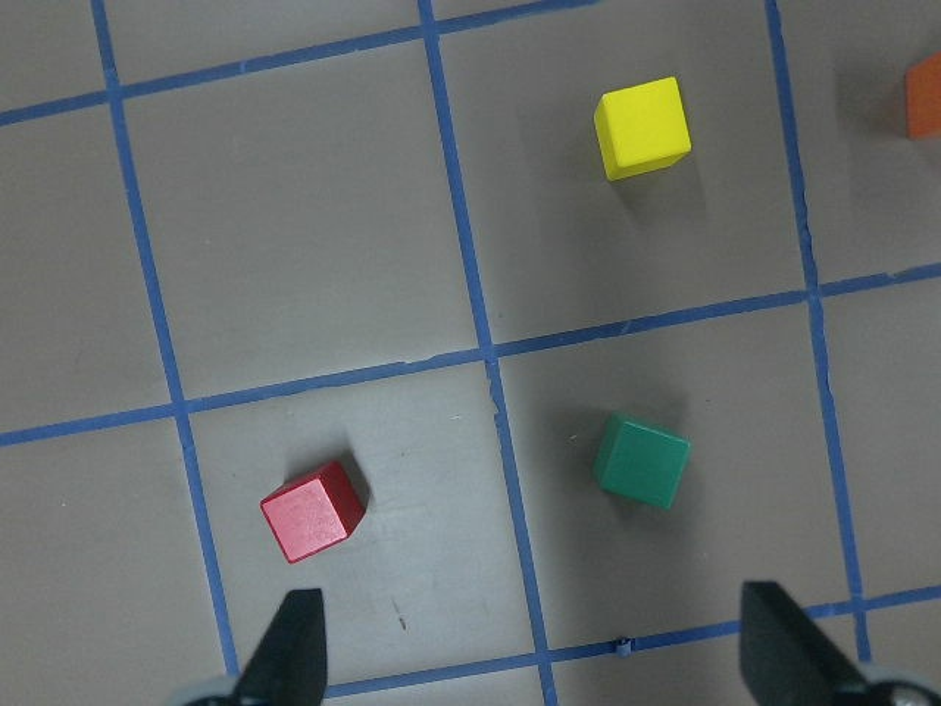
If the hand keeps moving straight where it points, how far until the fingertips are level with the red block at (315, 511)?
30.1 cm

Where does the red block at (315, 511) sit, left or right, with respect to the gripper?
left

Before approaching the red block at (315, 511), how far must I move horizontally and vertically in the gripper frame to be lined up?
left: 12.2 cm, down: 8.2 cm

